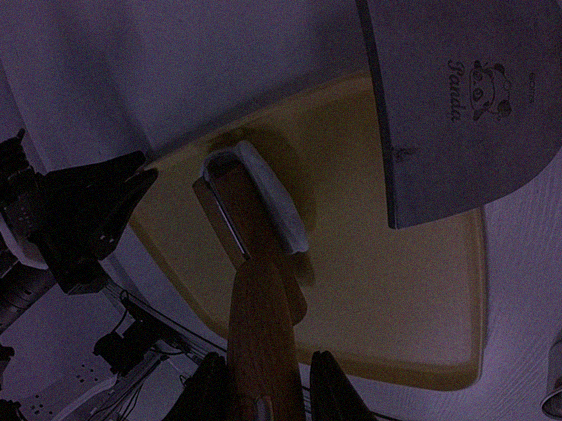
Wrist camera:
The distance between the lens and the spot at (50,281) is 0.188 metres.
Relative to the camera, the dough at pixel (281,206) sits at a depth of 0.147 metres.
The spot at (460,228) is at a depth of 0.116 metres.
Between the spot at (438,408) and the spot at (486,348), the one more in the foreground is the spot at (486,348).
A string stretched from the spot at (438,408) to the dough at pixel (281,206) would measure 0.252 metres.
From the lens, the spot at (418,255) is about 0.137 metres away.
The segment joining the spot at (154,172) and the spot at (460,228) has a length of 0.204 metres.
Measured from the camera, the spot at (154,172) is 0.217 metres away.
